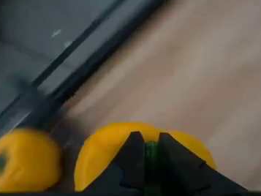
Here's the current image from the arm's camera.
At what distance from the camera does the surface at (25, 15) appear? 193.0 centimeters.
